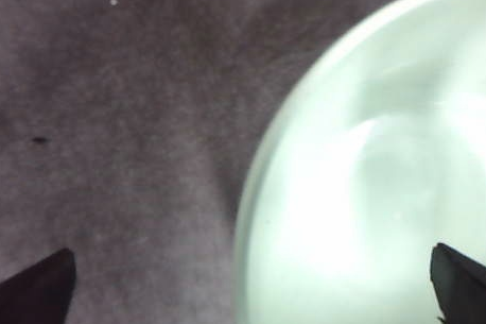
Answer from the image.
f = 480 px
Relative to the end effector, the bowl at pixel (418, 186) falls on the right.
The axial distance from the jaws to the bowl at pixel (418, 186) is 0.050 meters.
